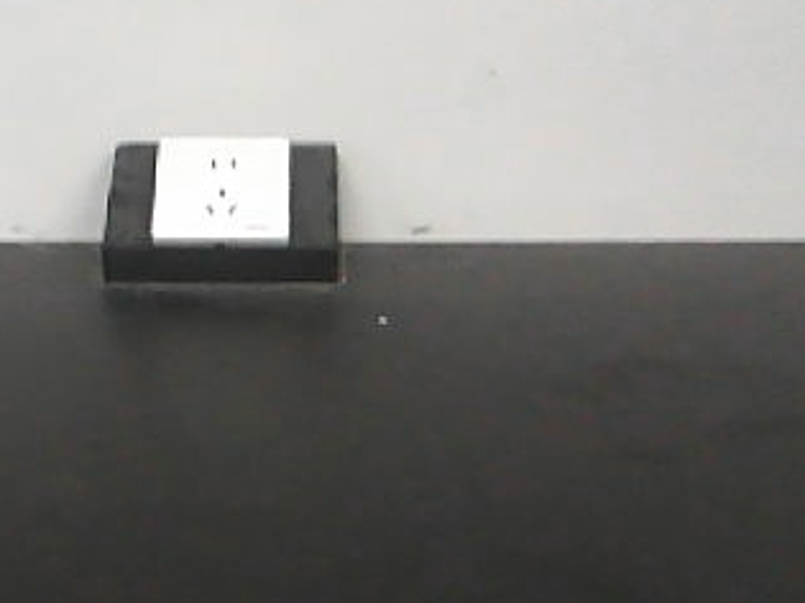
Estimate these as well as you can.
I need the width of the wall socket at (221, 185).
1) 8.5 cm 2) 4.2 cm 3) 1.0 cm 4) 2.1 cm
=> 1)
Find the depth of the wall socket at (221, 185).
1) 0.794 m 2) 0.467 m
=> 1)
